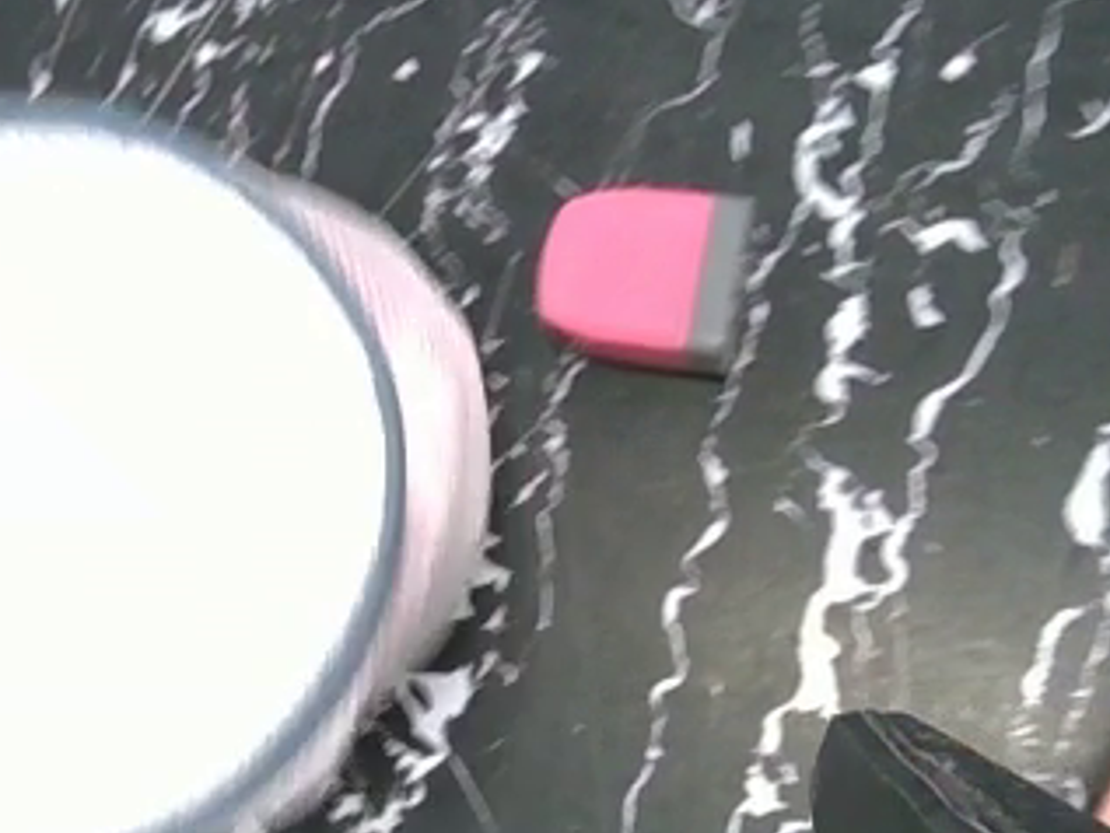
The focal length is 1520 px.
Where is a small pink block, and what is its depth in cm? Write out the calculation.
Position in the image: (649, 246)
Opposite edges: (541, 263), (739, 287)
Apparent size = sqrt((739 - 541)^2 + (287 - 263)^2) = 199 px
Physical size: about 5.2 cm
Distance from the camera = focal length * physical size / apparent size = 1520 * 5.2 / 199 = 39.7 cm
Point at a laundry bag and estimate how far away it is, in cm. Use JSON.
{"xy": [61, 502], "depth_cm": 31.3}
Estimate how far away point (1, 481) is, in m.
0.314
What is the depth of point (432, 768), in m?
0.403
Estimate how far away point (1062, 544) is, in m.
0.370
